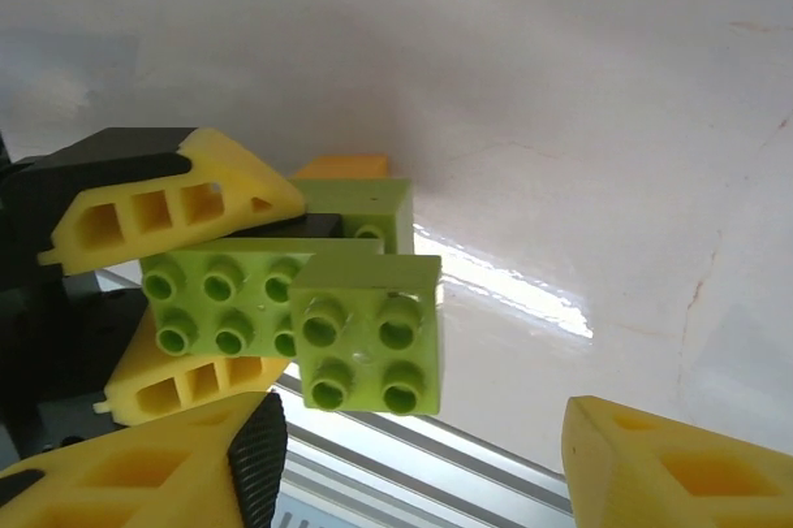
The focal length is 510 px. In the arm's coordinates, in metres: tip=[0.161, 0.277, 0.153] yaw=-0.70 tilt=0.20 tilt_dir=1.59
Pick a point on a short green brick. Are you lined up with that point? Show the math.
Short green brick: pixel (366, 315)
Spot straight below the gripper: (432, 364)
Error right in the picture ≈ -0.014 m
Error up in the picture ≈ 0.010 m
Picture right, in the arm's axes = (cos(yaw), sin(yaw)) = (cos(-0.70), sin(-0.70)) = (0.765, -0.644)
Picture up, in the arm's axes = (-sin(yaw), cos(yaw)) = (0.644, 0.765)
Move = error right × picture right + error up × picture up = -0.014 × (0.765, -0.644) + 0.010 × (0.644, 0.765) = (-0.004, 0.017) m
New position = tip + move = (0.161, 0.277) + (-0.004, 0.017) = (0.157, 0.294) m
Distance to move = √((-0.004)² + 0.017²) = 0.017 m
Lined up (within 0.02 m)? 0.017 < 0.02, so yes
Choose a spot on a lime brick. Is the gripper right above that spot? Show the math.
Lime brick: pixel (374, 208)
Spot straight below the gripper: (432, 364)
Error right in the picture ≈ -0.022 m
Error up in the picture ≈ 0.020 m
Picture right, in the arm's axes = (cos(yaw), sin(yaw)) = (cos(-0.70), sin(-0.70)) = (0.765, -0.644)
Picture up, in the arm's axes = (-sin(yaw), cos(yaw)) = (0.644, 0.765)
Move = error right × picture right + error up × picture up = -0.022 × (0.765, -0.644) + 0.020 × (0.644, 0.765) = (-0.004, 0.029) m
New position = tip + move = (0.161, 0.277) + (-0.004, 0.029) = (0.157, 0.306) m
Distance to move = √((-0.004)² + 0.029²) = 0.029 m
Lined up (within 0.02 m)? 0.029 ≥ 0.02, so no
